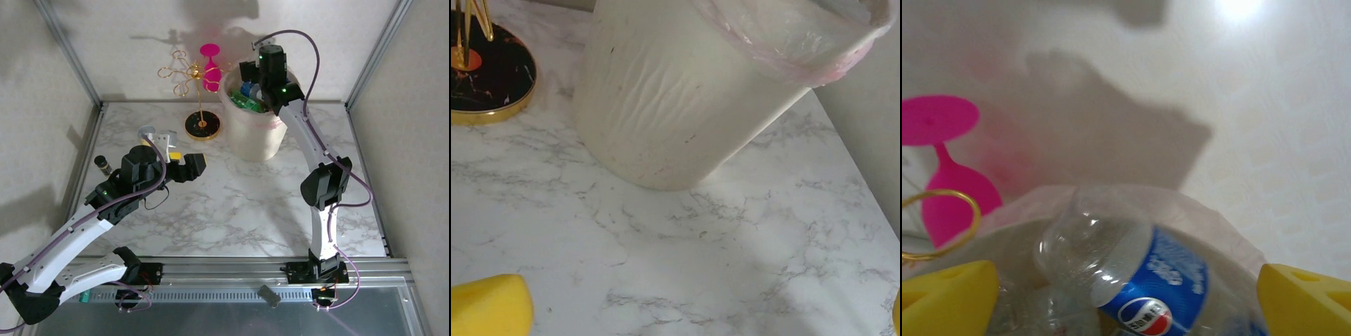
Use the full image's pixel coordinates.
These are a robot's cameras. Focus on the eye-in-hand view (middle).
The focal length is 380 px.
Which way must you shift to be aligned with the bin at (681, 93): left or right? Going by the photo, left.
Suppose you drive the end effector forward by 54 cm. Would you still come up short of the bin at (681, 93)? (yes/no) no
